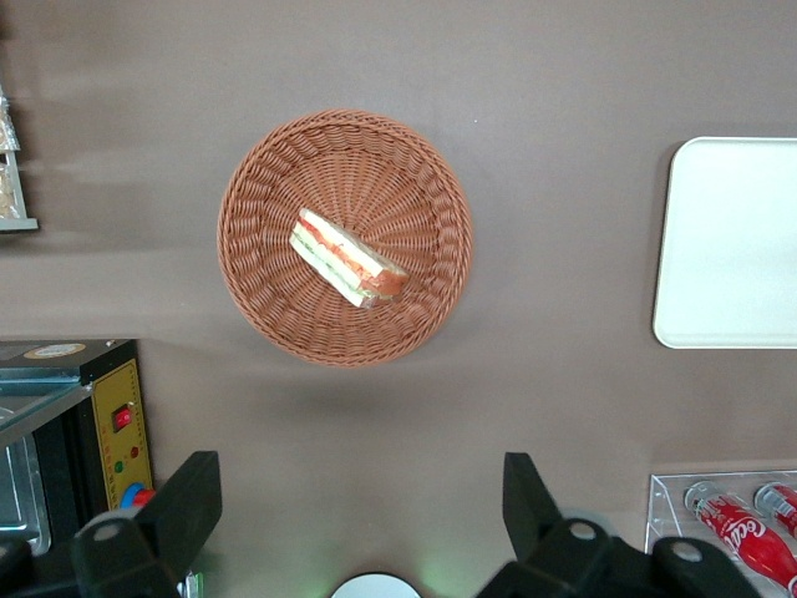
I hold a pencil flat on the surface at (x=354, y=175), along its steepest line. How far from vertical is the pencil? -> 87°
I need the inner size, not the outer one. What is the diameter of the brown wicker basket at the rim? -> 274 mm
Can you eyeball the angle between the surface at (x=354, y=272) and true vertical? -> 49°
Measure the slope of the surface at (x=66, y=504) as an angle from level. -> 5°
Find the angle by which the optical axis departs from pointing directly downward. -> 11°
